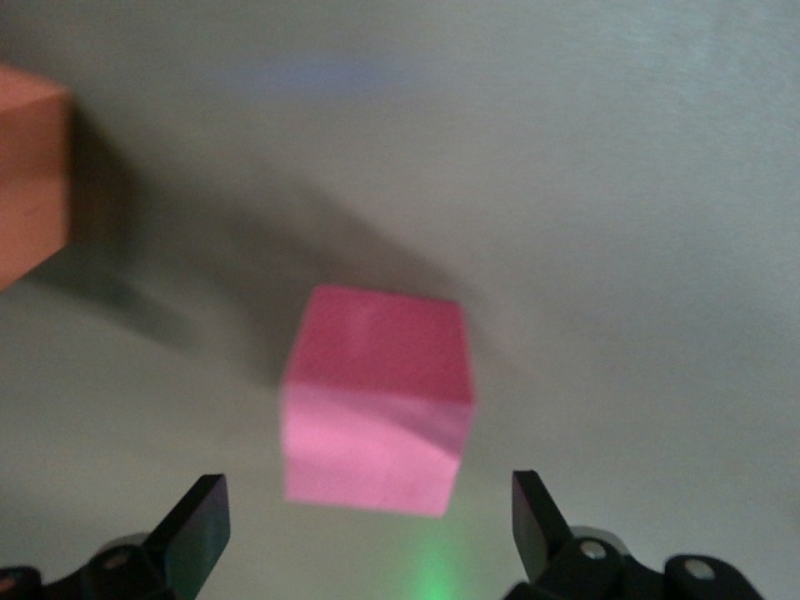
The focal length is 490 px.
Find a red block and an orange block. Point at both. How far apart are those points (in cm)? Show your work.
Red block: pixel (376, 394), depth: about 14.8 cm
Orange block: pixel (34, 105), depth: about 14.6 cm
Difference in the image plane: about 13.7 cm
Depth difference = 14.8 - 14.6 = 0.2 cm
Distance = sqrt(difference in the image plane^2 + depth difference^2) = sqrt(13.7^2 + 0.2^2) = 13.7 cm
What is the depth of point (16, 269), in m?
0.17
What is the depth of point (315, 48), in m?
0.15
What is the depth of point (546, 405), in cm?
22.6
